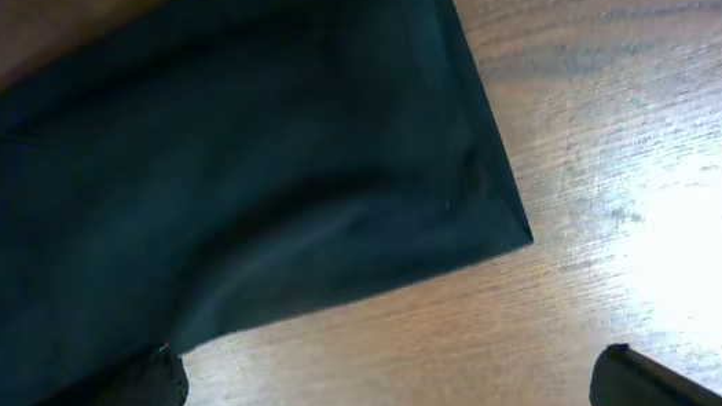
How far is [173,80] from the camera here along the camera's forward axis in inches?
6.31

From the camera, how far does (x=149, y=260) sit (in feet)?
0.640

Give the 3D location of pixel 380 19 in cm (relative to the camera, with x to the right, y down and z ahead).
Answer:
(0.6, -5.8, 14.2)

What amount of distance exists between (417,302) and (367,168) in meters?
0.065

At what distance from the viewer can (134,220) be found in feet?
0.616

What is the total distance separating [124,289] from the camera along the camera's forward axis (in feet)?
0.668

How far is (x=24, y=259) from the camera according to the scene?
8.08 inches

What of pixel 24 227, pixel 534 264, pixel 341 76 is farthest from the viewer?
pixel 24 227

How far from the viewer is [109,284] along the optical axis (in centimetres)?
20.3

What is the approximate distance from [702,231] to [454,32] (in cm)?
12.0

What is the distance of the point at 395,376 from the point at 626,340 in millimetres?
104

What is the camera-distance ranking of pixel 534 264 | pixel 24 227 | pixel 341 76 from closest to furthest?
1. pixel 341 76
2. pixel 534 264
3. pixel 24 227

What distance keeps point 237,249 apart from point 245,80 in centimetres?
6.9

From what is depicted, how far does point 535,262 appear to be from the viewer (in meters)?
0.175

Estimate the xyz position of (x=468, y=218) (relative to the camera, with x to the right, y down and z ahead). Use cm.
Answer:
(4.1, 0.6, 16.7)

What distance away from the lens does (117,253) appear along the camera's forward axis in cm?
19.6

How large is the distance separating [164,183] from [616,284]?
18.5 centimetres

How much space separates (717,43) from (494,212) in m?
0.089

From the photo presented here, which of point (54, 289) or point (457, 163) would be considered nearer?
point (457, 163)

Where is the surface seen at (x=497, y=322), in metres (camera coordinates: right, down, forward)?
(0.059, 0.052, 0.190)

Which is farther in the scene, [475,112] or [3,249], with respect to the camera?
[3,249]

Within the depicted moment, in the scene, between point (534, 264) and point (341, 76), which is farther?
point (534, 264)

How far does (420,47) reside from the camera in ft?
0.475
